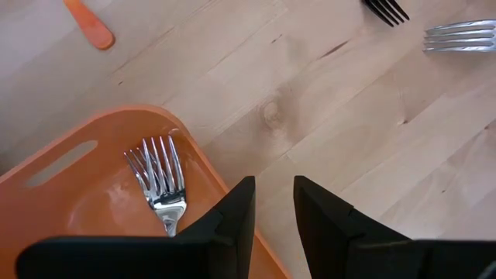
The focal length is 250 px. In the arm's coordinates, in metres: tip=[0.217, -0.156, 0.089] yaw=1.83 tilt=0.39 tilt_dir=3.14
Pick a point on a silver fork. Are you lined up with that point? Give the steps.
Silver fork: pixel (160, 182)
Spot straight below the gripper: (249, 168)
Gap right in the picture ≈ -0.071 m
Gap up in the picture ≈ -0.010 m
Picture right, in the arm's axes = (cos(yaw), sin(yaw)) = (cos(1.83), sin(1.83)) = (-0.256, 0.967)
Picture up, in the arm's axes = (-sin(yaw), cos(yaw)) = (-0.967, -0.256)
Move = gap right × picture right + gap up × picture up = -0.071 × (-0.256, 0.967) + (-0.010) × (-0.967, -0.256) = (0.028, -0.066) m
New position = tip + move = (0.217, -0.156) + (0.028, -0.066) = (0.245, -0.222) m
Length of the move = √(0.028² + (-0.066)²) = 0.072 m
Lined up (within 0.02 m)? 0.072 ≥ 0.02, so no
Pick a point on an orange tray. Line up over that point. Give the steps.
Orange tray: pixel (87, 201)
Spot straight below the gripper: (249, 168)
Gap right in the picture ≈ -0.131 m
Gap up in the picture ≈ -0.025 m
Picture right, in the arm's axes = (cos(yaw), sin(yaw)) = (cos(1.83), sin(1.83)) = (-0.256, 0.967)
Picture up, in the arm's axes = (-sin(yaw), cos(yaw)) = (-0.967, -0.256)
Move = gap right × picture right + gap up × picture up = -0.131 × (-0.256, 0.967) + (-0.025) × (-0.967, -0.256) = (0.058, -0.120) m
New position = tip + move = (0.217, -0.156) + (0.058, -0.120) = (0.275, -0.276) m
Length of the move = √(0.058² + (-0.120)²) = 0.133 m
Lined up before the move (within 0.02 m)? 0.133 ≥ 0.02, so no
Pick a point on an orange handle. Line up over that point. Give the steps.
Orange handle: pixel (98, 35)
Spot straight below the gripper: (249, 168)
Gap right in the picture ≈ -0.125 m
Gap up in the picture ≈ 0.112 m
Picture right, in the arm's axes = (cos(yaw), sin(yaw)) = (cos(1.83), sin(1.83)) = (-0.256, 0.967)
Picture up, in the arm's axes = (-sin(yaw), cos(yaw)) = (-0.967, -0.256)
Move = gap right × picture right + gap up × picture up = -0.125 × (-0.256, 0.967) + 0.112 × (-0.967, -0.256) = (-0.076, -0.150) m
New position = tip + move = (0.217, -0.156) + (-0.076, -0.150) = (0.141, -0.306) m
Length of the move = √((-0.076)² + (-0.150)²) = 0.168 m
Lined up before the move (within 0.02 m)? 0.168 ≥ 0.02, so no
